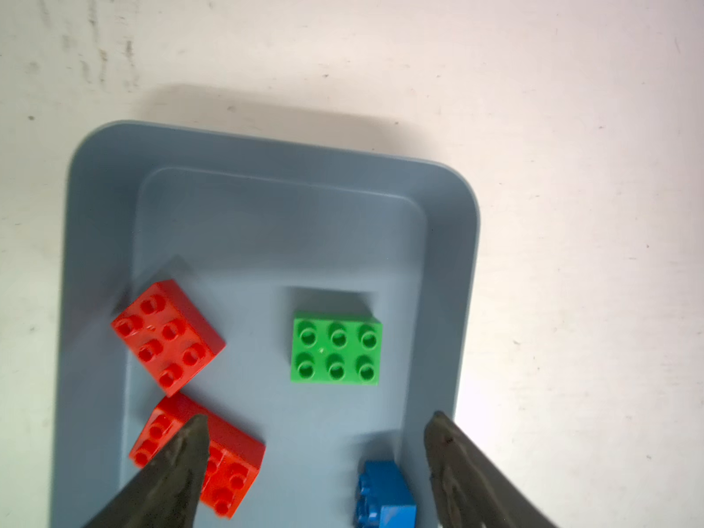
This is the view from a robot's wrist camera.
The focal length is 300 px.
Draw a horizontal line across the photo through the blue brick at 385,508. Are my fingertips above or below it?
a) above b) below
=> a)
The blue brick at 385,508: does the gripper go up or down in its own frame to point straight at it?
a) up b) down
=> b)
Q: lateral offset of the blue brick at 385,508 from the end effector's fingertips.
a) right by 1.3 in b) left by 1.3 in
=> a)
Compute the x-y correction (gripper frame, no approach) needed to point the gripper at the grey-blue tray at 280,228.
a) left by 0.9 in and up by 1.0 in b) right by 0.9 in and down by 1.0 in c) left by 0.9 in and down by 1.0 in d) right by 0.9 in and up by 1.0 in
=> a)
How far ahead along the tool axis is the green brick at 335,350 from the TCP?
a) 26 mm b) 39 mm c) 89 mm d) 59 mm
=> d)
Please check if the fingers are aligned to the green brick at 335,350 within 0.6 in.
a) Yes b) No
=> b)
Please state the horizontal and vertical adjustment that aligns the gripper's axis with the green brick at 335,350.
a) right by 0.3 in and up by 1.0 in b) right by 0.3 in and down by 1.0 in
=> b)
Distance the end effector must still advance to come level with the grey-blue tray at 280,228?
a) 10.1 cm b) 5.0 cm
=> a)
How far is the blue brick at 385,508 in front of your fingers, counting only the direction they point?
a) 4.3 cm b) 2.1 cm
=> b)
